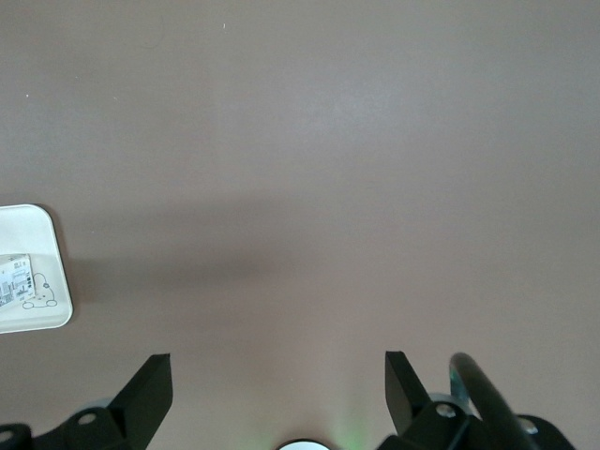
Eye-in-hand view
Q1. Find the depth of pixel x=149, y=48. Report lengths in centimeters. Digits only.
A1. 55.5

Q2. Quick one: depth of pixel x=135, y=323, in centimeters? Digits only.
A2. 65.0

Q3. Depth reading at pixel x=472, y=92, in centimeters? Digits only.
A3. 58.2

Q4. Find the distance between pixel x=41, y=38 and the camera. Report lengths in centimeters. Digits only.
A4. 54.8

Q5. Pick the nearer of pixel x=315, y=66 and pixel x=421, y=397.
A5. pixel x=421, y=397

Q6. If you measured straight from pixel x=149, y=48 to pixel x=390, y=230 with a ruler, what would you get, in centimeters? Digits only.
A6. 48.5

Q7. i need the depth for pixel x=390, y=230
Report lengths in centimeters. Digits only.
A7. 62.7

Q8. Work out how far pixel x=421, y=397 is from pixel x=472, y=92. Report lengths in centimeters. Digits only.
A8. 59.0

